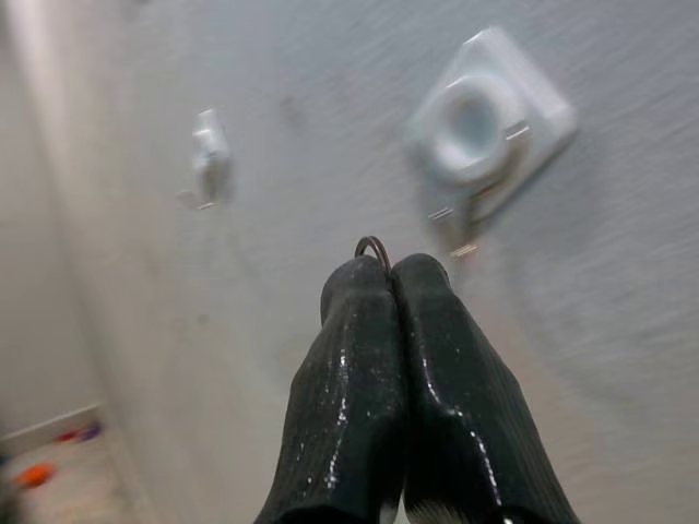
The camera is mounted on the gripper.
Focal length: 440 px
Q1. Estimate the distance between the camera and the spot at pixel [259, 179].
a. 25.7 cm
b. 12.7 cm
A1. a

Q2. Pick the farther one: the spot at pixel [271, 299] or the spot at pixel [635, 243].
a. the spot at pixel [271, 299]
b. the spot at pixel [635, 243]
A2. a

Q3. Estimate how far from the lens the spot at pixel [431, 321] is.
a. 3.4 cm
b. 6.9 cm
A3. b

